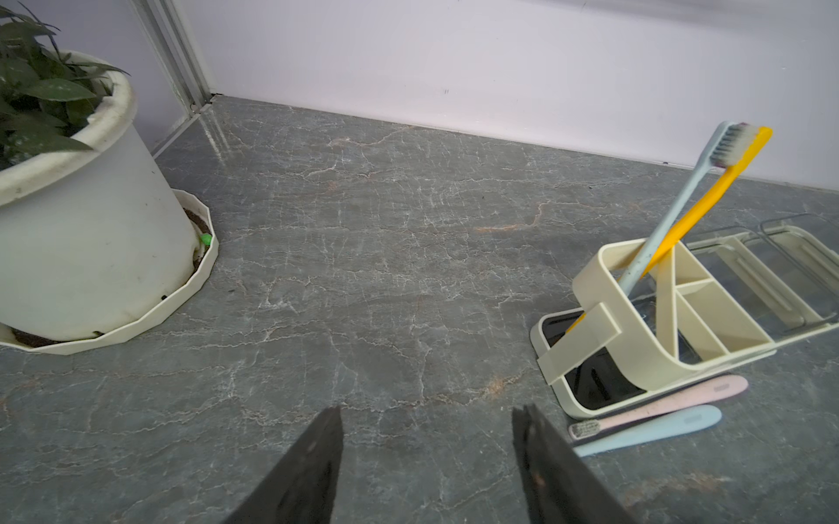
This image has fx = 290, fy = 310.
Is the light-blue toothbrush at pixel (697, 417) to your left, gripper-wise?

No.

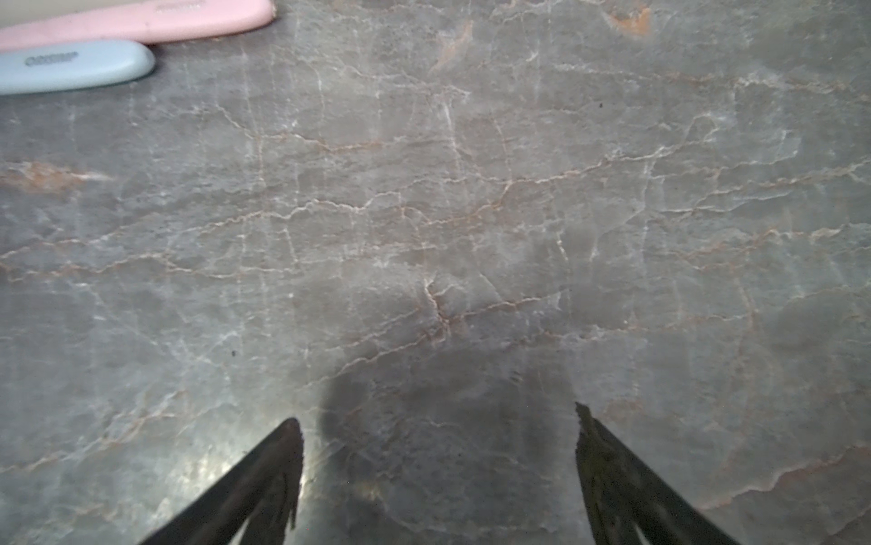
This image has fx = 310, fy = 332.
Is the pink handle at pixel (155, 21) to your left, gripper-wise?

Yes.

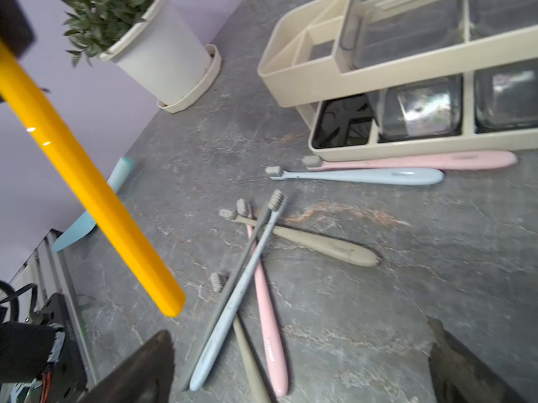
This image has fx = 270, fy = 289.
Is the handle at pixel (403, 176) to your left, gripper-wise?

No.

